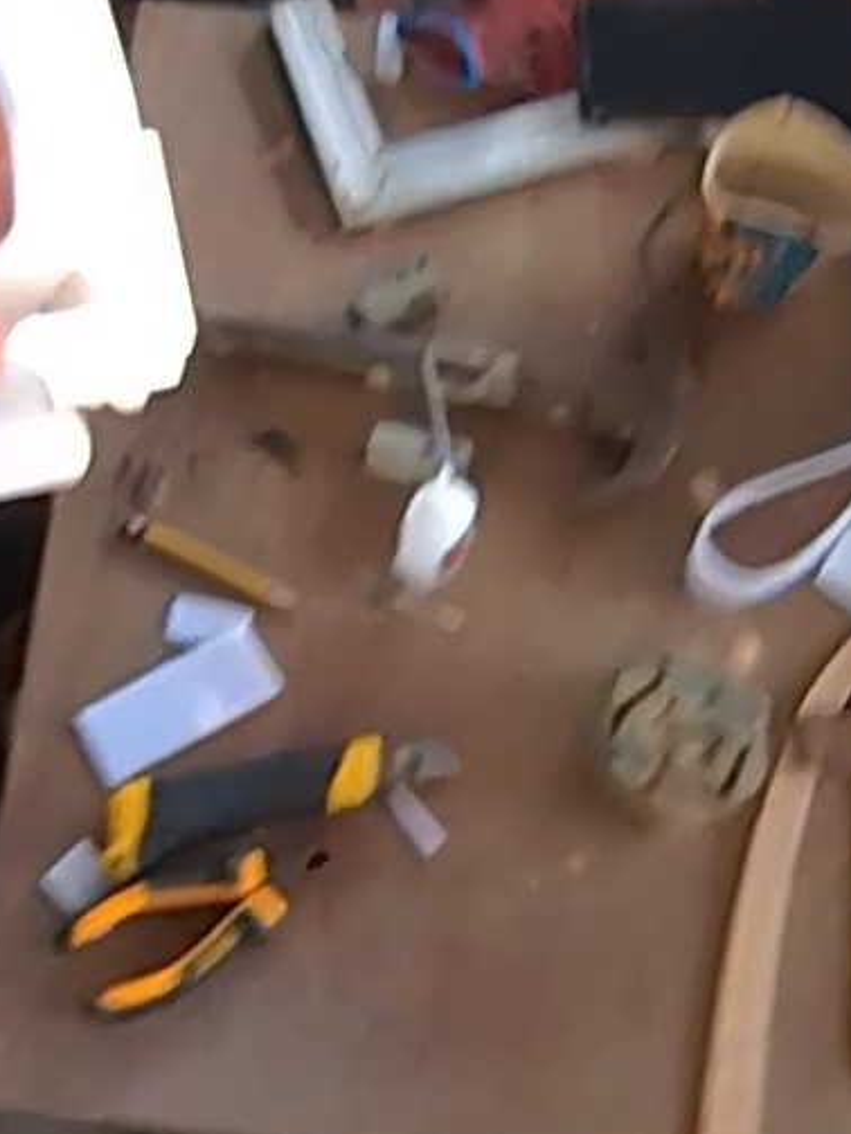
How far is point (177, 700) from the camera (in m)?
0.714
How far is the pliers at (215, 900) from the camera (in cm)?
67.0
